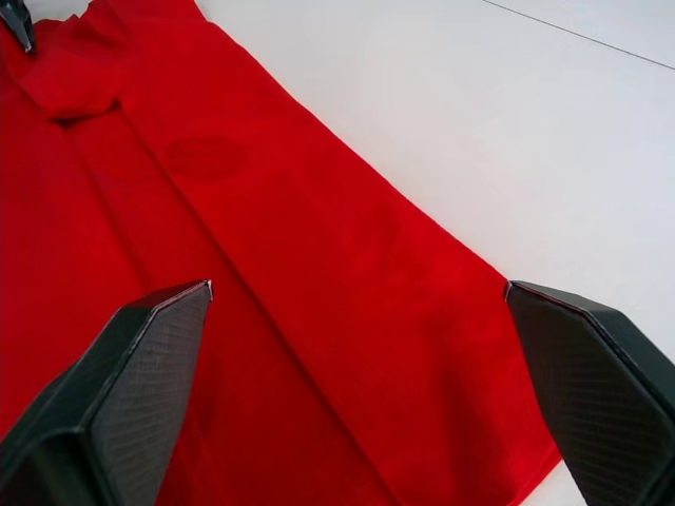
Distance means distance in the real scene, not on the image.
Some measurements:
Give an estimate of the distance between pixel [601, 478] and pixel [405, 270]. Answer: 9.0 centimeters.
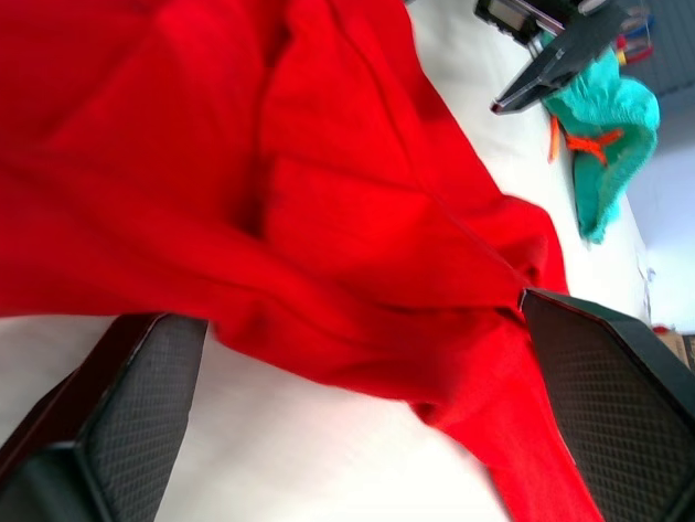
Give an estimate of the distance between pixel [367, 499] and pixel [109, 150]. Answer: 11.8 centimeters.
